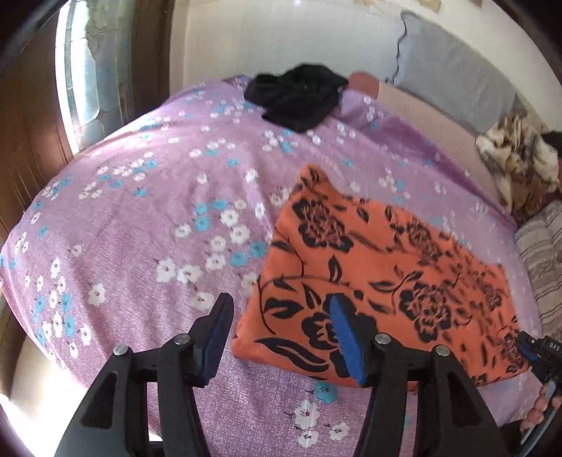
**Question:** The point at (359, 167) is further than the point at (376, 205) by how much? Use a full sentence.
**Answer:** The depth gap between the point at (376, 205) and the farther point at (359, 167) is 0.124 m.

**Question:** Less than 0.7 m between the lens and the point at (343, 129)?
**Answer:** Yes

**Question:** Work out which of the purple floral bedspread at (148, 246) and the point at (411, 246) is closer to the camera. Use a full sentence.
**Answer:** Between the purple floral bedspread at (148, 246) and the point at (411, 246), the one that comes first in depth is the purple floral bedspread at (148, 246).

